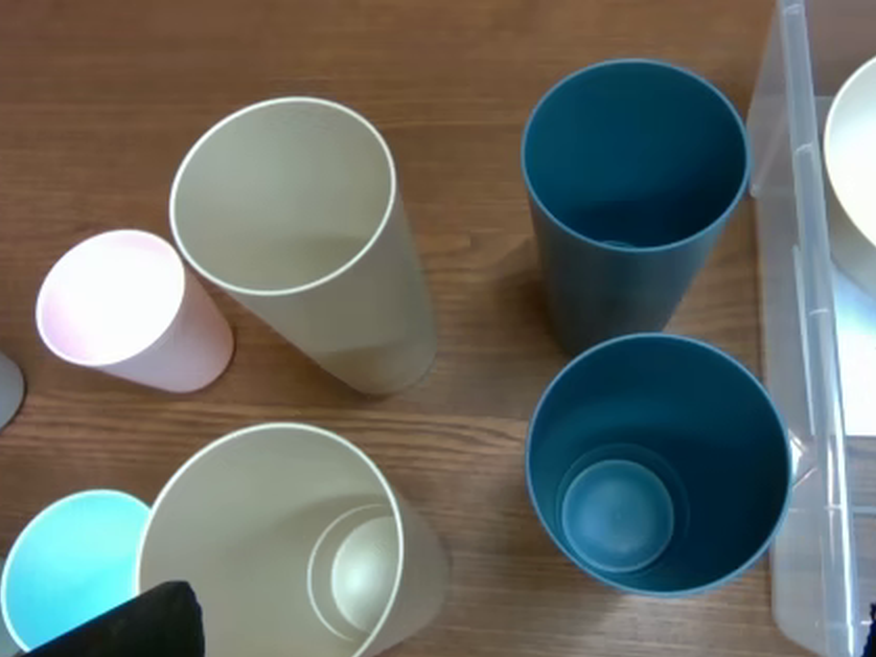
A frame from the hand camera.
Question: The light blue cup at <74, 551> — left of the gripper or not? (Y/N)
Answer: Y

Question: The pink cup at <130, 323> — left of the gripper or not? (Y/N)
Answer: Y

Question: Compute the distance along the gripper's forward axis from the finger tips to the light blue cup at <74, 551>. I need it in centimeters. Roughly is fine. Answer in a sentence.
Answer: Depth-wise, along the approach, the light blue cup at <74, 551> lies in front of the fingers by 19 centimeters.

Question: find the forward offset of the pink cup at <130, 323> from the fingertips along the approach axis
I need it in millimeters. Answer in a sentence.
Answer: The approach-axis offset between the TCP and the pink cup at <130, 323> is 269 millimeters.

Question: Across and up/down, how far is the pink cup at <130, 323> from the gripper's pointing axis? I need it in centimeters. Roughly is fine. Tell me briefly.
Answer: Move 22 centimeters left and 6 centimeters down.

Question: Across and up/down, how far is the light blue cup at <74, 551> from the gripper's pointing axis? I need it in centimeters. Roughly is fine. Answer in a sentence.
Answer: It's 23 centimeters left and 15 centimeters down in the gripper's frame.

